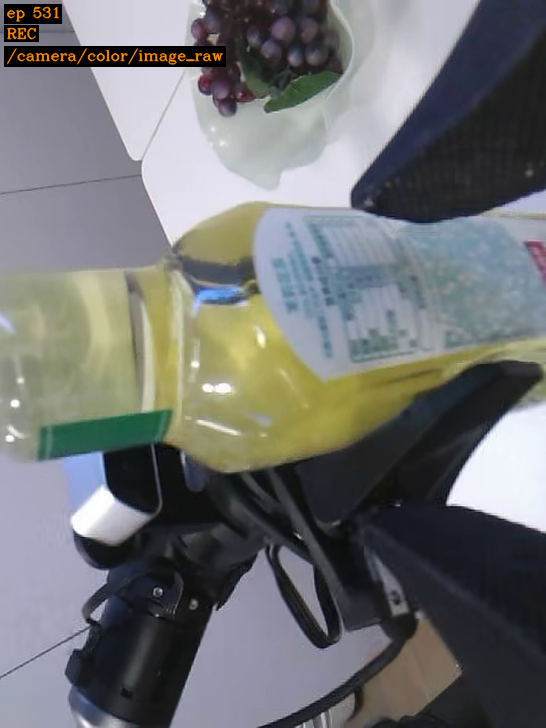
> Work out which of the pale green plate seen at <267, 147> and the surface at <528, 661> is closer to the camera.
the surface at <528, 661>
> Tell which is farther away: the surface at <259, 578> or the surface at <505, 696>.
the surface at <259, 578>
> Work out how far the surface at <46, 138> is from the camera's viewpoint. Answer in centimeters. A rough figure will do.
about 123 centimeters
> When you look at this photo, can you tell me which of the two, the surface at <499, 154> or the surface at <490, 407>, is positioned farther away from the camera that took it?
the surface at <490, 407>
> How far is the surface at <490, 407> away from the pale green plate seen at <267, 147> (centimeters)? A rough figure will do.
about 46 centimeters
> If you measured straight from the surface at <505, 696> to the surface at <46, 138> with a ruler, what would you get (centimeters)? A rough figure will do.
about 136 centimeters
